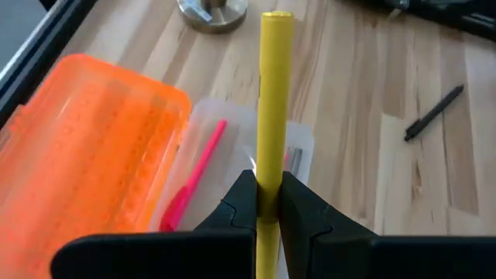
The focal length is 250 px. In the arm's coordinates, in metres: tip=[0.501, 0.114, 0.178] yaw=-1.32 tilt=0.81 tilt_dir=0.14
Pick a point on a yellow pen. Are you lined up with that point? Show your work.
Yellow pen: at (273, 101)
Where the gripper would land if lowered straight down: (272, 185)
Gap right in the image ≈ -0.008 m
Gap up in the image ≈ 0.014 m
Image right, in the arm's axes = (cos(yaw), sin(yaw)) = (cos(-1.32), sin(-1.32)) = (0.248, -0.969)
Image up, in the arm's axes = (-sin(yaw), cos(yaw)) = (0.969, 0.248)
Move = gap right × image right + gap up × image up = -0.008 × (0.248, -0.969) + 0.014 × (0.969, 0.248) = (0.012, 0.011) m
New position = tip + move = (0.501, 0.114) + (0.012, 0.011) = (0.513, 0.125) m
Distance to move = √(0.012² + 0.011²) = 0.016 m
Lined up (within 0.02 m)? 0.016 < 0.02, so yes
